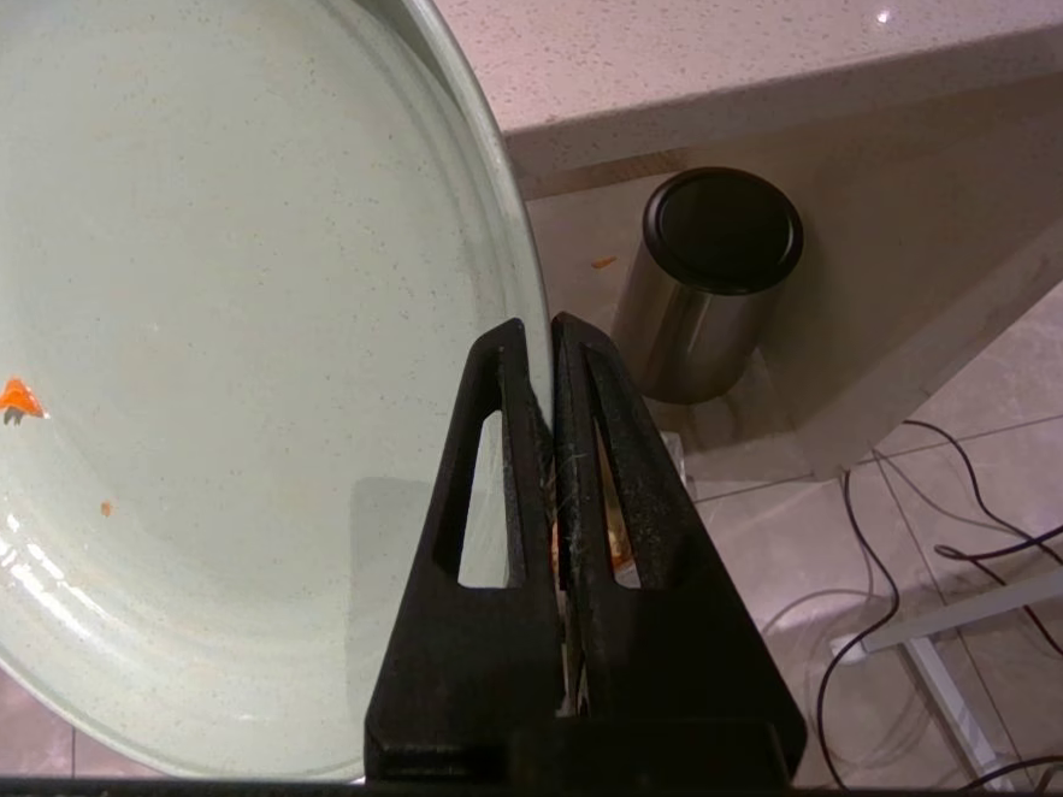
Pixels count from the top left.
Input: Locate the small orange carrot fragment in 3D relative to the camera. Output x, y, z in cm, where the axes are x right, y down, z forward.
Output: -11.9, 0.6, 20.0
